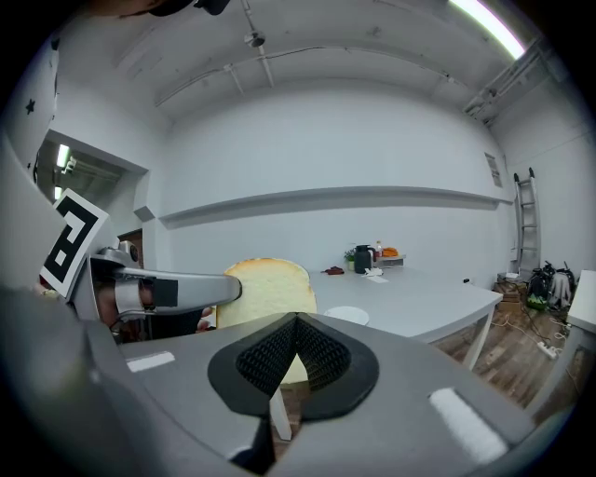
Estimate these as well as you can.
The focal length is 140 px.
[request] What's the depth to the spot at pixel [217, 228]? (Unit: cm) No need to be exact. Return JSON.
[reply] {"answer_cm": 138}
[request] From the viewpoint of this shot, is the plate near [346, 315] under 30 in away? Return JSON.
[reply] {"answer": true}
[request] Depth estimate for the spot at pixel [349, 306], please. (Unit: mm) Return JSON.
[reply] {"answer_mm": 492}
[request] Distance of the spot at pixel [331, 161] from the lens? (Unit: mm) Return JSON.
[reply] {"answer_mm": 1134}
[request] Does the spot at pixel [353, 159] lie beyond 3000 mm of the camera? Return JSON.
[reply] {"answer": false}
